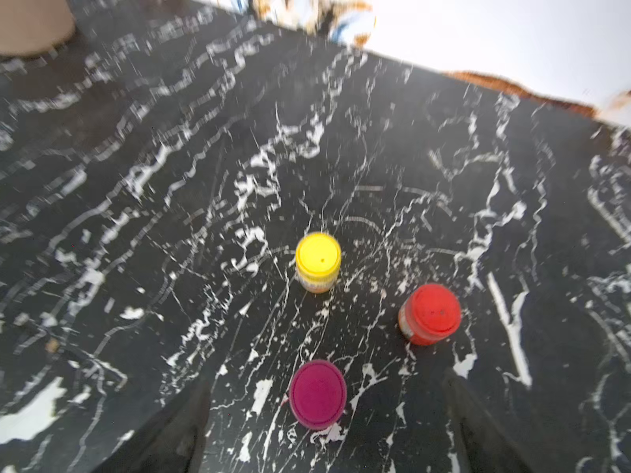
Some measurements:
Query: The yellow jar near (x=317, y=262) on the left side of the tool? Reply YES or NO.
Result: YES
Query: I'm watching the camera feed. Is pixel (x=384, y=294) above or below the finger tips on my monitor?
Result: above
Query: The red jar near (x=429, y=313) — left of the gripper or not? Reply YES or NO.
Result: NO
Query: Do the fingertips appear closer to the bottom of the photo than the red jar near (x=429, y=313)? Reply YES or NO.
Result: YES
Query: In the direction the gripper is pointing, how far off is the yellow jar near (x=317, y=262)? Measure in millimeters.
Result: around 97 mm
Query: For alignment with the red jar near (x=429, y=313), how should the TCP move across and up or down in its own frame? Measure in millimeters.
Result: 64 mm right; 31 mm down
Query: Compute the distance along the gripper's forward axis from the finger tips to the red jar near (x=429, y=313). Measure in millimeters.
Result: around 73 mm
